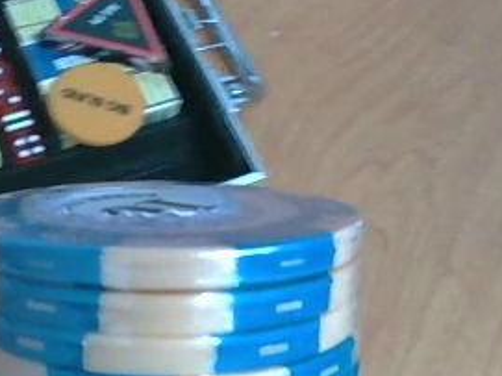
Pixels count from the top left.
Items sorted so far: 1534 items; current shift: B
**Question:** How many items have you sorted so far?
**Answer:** I have sorted 1534 items so far.

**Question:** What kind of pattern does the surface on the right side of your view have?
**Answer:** It has a light brown wood-grain pattern.

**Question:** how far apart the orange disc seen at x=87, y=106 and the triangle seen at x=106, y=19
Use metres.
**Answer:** 0.05

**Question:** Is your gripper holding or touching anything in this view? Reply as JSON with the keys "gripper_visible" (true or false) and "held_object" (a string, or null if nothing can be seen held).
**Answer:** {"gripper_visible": false, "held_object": null}

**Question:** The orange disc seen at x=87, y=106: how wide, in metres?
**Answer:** 0.05

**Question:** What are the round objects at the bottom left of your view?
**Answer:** A stack of poker chips

